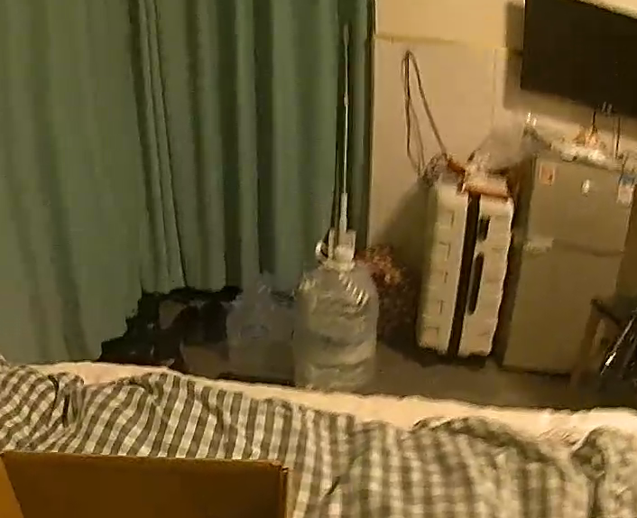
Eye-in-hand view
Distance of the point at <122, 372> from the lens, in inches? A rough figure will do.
29
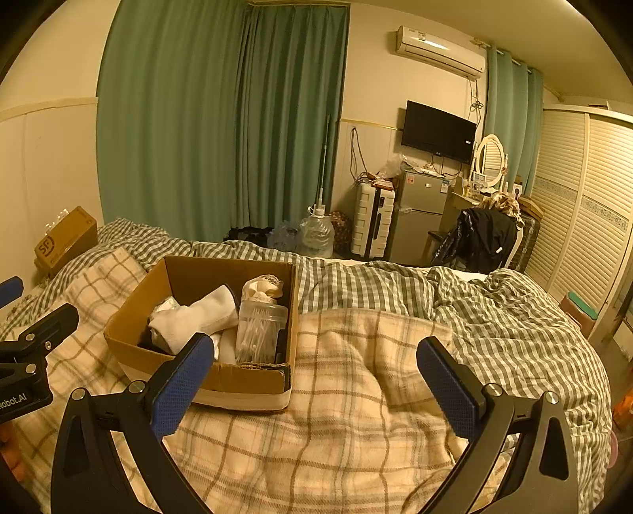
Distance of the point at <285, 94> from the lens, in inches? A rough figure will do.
71
